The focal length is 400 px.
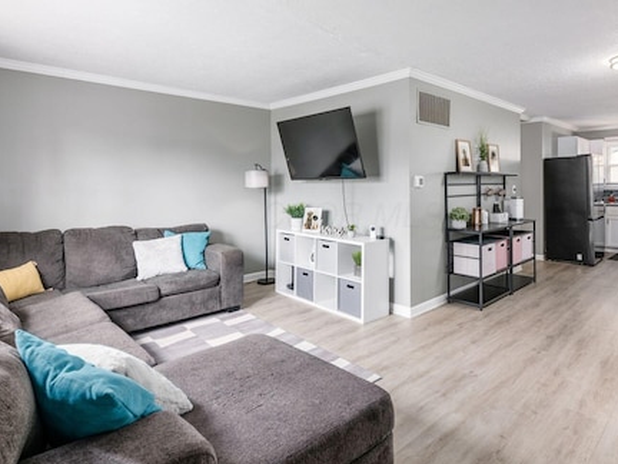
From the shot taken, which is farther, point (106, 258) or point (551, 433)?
point (106, 258)

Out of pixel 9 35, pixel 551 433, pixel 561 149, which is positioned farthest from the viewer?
pixel 561 149

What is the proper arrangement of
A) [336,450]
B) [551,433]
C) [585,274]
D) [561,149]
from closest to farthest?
[336,450], [551,433], [585,274], [561,149]

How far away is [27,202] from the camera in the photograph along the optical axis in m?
4.03

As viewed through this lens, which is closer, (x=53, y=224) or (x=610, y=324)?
(x=610, y=324)

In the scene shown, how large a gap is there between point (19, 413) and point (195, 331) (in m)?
2.74

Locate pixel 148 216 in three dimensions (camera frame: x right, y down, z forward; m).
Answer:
(-1.74, -0.18, 4.66)

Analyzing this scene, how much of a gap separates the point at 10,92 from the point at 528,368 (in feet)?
16.0

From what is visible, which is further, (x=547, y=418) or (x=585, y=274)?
(x=585, y=274)

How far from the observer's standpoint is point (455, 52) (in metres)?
3.18

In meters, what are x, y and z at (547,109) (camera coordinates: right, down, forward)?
(3.53, -1.81, 5.53)

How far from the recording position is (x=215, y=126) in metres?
5.05

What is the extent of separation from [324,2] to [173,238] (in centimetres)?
274

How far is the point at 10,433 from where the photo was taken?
985mm

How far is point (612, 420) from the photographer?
6.89 feet

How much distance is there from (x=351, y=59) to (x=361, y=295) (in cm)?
213

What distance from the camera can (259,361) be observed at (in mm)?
1933

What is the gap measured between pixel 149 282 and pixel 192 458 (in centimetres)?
292

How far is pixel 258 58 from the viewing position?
137 inches

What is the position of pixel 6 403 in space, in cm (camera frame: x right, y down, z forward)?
(-68, 38, 101)

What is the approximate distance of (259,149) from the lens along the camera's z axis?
18.0ft

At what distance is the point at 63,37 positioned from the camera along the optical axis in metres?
3.17

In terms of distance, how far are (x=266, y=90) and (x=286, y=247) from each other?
182 centimetres
